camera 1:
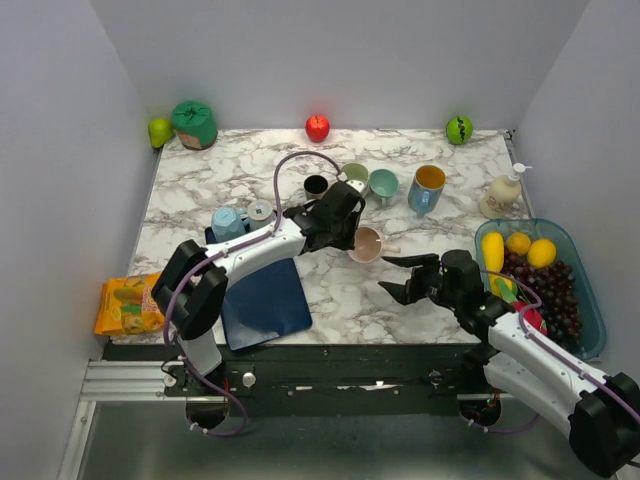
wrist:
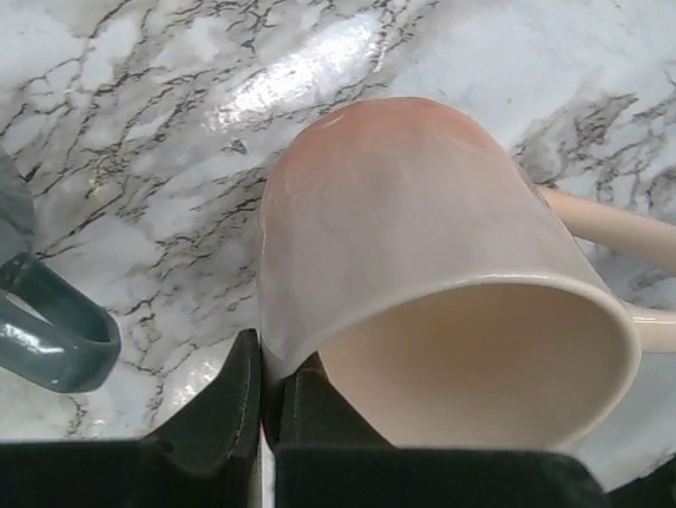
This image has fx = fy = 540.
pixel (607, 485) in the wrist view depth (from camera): 13 in
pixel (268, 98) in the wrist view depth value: 9 in
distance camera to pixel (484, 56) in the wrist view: 10 in
